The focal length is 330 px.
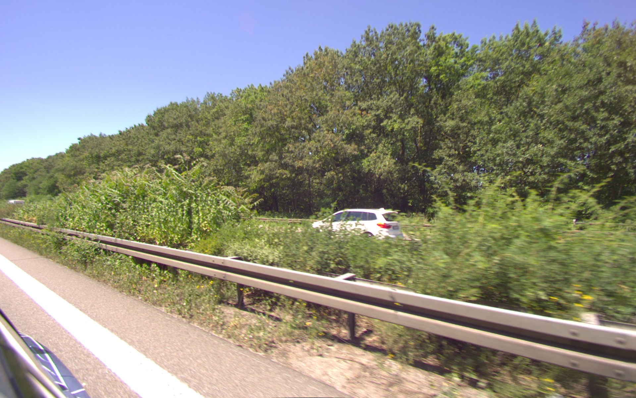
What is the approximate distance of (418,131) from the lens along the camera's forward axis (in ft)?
111

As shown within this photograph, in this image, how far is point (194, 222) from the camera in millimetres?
6267

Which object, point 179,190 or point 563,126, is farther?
point 563,126

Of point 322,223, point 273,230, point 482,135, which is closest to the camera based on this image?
point 322,223

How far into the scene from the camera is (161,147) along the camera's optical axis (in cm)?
5165

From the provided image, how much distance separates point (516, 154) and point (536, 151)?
5.74 feet

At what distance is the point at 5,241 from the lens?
44.4ft

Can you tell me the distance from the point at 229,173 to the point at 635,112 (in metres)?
41.9

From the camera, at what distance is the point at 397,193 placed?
32781 millimetres

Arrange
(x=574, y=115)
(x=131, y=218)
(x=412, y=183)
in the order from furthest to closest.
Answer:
(x=412, y=183)
(x=574, y=115)
(x=131, y=218)

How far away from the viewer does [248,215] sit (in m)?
7.53

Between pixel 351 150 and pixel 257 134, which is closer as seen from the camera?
pixel 351 150

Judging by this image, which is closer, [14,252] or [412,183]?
[14,252]

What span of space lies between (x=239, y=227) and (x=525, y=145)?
23.5 metres

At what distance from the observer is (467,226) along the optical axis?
404cm

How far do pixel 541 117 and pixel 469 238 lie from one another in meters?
25.0

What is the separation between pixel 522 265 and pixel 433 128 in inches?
1377

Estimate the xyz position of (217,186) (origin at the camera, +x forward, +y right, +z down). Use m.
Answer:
(7.97, -2.31, -0.26)

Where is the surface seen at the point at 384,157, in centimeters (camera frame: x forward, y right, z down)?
(2913, 628, -343)

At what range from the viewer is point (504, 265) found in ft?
8.15

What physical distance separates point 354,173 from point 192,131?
30476 mm

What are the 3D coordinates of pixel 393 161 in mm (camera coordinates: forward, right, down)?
(29294, 7104, -3128)

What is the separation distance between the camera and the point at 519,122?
24.6 meters
